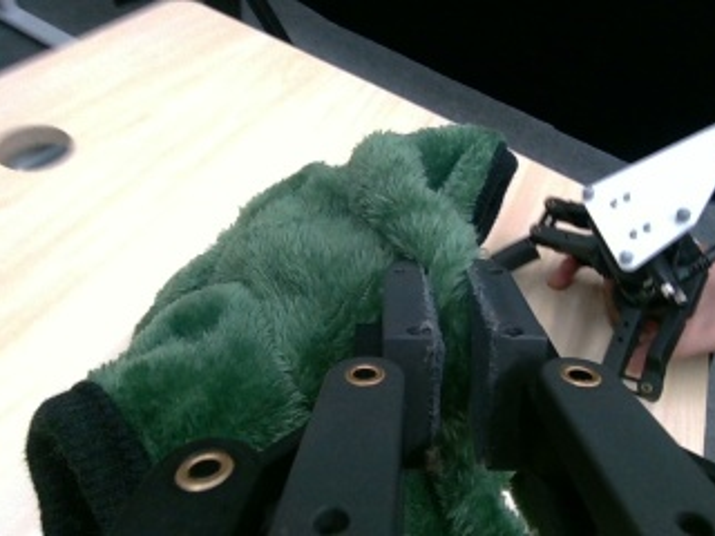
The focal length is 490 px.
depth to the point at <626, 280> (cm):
28
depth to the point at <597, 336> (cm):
34
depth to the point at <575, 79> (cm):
66
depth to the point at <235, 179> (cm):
39
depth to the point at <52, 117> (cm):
40
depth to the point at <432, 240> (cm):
11
